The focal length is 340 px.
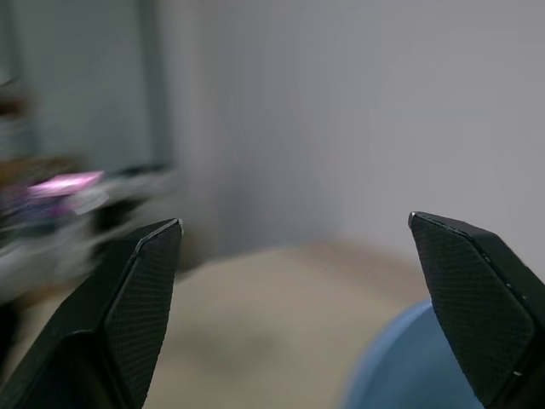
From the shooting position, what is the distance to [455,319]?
0.080 m

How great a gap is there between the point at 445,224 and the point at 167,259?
72mm

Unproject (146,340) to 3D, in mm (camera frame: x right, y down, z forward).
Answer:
(-26, 29, 72)

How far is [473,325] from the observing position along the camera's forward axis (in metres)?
0.073

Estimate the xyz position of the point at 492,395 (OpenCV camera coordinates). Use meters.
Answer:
(0.045, 0.038, 0.067)

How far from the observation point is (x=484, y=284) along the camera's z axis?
69 millimetres

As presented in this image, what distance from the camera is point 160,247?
83 mm

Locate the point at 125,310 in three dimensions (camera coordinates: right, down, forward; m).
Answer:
(-0.027, 0.020, 0.064)

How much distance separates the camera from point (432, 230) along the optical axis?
91 millimetres

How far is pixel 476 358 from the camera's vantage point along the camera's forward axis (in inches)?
2.86

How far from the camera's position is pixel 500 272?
0.066 m

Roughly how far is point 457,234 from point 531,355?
0.027m

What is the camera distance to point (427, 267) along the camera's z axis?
0.094 meters

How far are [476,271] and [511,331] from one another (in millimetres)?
13

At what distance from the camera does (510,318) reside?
0.062 meters

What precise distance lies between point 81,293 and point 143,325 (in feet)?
0.049
